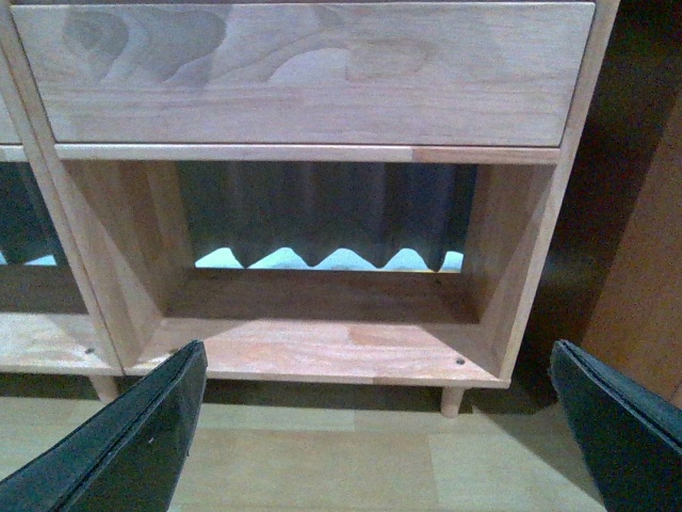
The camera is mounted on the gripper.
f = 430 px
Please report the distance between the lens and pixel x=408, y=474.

Roughly 25.3 in from the viewpoint.

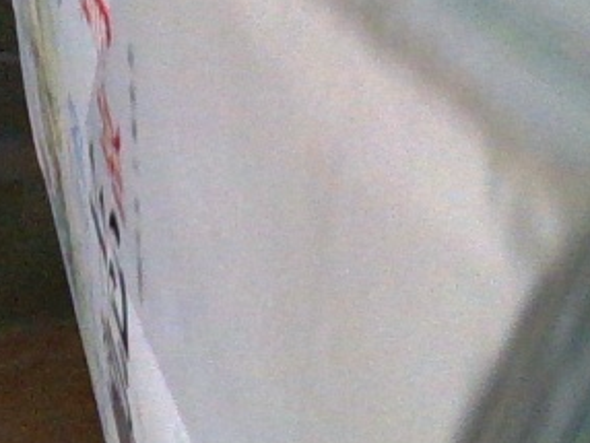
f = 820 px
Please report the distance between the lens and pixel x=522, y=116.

Roughly 2.6 in from the viewpoint.

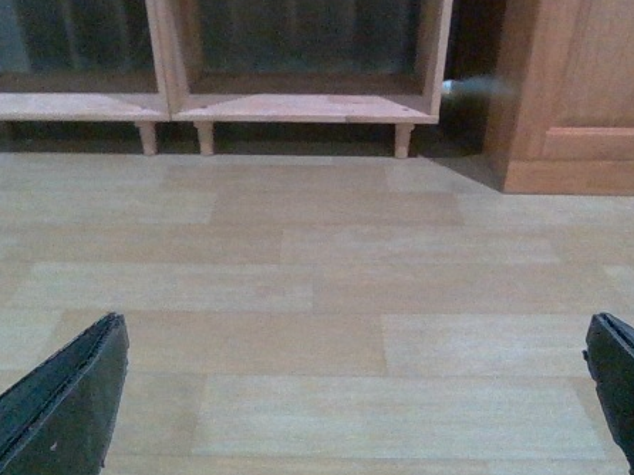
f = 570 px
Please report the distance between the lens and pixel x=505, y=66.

Roughly 44.2 in from the viewpoint.

